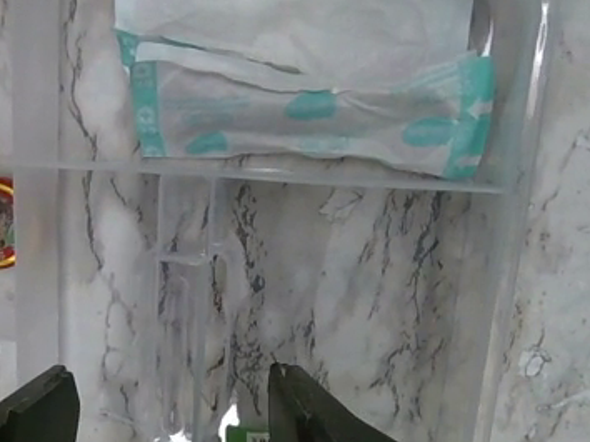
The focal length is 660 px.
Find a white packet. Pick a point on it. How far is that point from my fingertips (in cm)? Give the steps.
Where the fingertips would meet: pixel (170, 380), depth ≈ 14.9 cm
White packet: pixel (342, 32), depth ≈ 16.5 cm
Forward = object depth − fingertip depth = 16.5 − 14.9 = 1.6 cm
Right of the fingertips ≈ 4.3 cm
Down from the fingertips ≈ -8.6 cm
Straight-line distance = √(forward² + right² + down²) = √(1.6² + 4.3² + (-8.6)²) = 9.7 cm
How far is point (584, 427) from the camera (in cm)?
17.9
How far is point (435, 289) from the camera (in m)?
0.177
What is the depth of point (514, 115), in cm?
16.5
